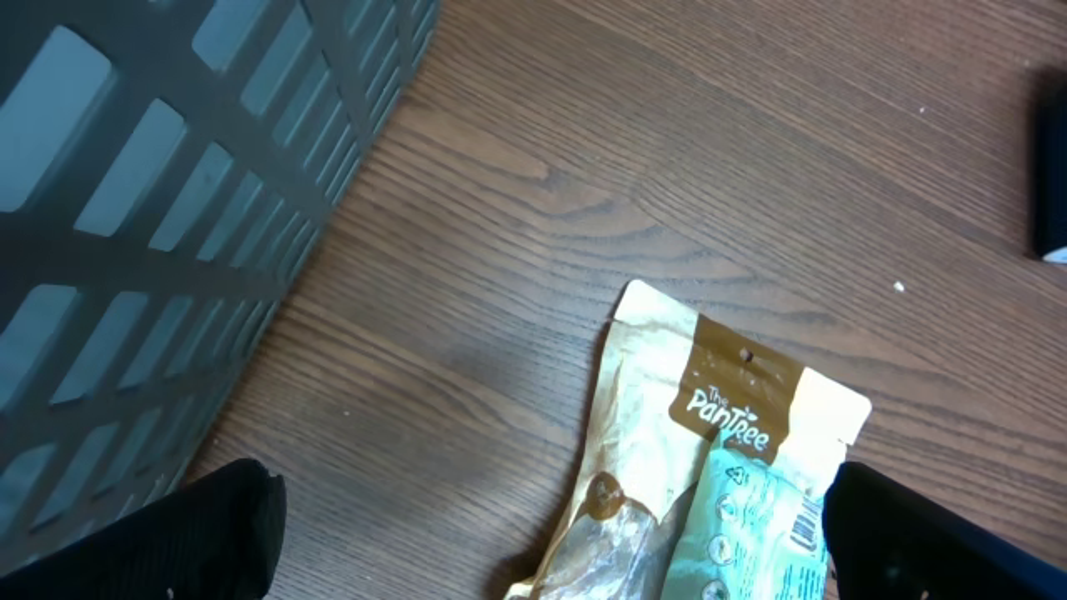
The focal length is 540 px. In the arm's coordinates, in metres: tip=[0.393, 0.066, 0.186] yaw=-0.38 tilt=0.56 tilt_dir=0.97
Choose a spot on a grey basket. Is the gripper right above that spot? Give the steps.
Grey basket: at (194, 109)
Where the gripper would land: (484, 396)
Error right in the picture ~ -0.069 m
Error up in the picture ~ 0.075 m
Picture right, in the arm's axes = (cos(yaw), sin(yaw)) = (cos(-0.38), sin(-0.38)) = (0.929, -0.371)
Picture up, in the arm's axes = (-sin(yaw), cos(yaw)) = (0.371, 0.929)
Move = error right * picture right + error up * picture up = -0.069 * (0.929, -0.371) + 0.075 * (0.371, 0.929) = (-0.036, 0.095) m
New position = tip + move = (0.393, 0.066) + (-0.036, 0.095) = (0.357, 0.161) m
Length of the move = sqrt((-0.036)**2 + 0.095**2) = 0.102 m
Lined up (within 0.02 m)? 0.102 >= 0.02, so no
